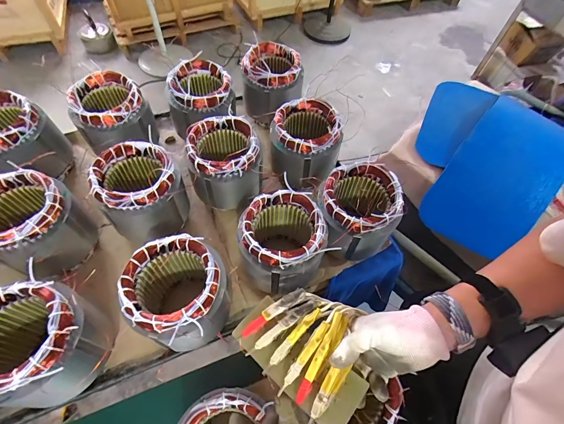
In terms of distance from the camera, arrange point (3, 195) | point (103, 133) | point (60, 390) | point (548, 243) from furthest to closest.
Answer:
point (103, 133)
point (3, 195)
point (60, 390)
point (548, 243)

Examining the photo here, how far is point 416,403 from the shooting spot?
0.567m

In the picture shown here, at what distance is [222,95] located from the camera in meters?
0.667

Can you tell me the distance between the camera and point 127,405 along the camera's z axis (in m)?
0.553

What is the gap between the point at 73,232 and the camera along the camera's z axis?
54.9cm

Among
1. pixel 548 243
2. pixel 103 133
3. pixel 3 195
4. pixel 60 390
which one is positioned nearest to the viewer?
pixel 548 243

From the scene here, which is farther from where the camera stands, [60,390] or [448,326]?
[60,390]

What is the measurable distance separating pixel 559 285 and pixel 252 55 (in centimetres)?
75.0

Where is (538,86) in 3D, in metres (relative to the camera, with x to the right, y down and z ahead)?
(1.615, -0.793, 1.902)

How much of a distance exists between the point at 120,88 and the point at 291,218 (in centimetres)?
49.2

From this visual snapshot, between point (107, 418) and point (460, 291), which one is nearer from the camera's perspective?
point (460, 291)

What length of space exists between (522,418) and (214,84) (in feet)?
2.606

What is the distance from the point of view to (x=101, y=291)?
0.572 m

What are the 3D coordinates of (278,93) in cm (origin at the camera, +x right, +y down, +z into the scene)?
(-0.9, -29.0, 73.8)

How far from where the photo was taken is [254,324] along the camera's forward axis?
404mm

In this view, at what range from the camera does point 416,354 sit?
0.353 m

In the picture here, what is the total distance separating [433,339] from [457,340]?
29 millimetres

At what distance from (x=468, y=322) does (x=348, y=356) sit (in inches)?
5.76

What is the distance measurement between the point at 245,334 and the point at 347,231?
0.779ft

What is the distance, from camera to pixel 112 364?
51.2 cm

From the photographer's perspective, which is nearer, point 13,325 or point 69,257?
point 13,325

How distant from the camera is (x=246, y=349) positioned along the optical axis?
1.320ft

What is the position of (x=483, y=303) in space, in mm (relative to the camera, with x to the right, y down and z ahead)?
(234, 106, 350)
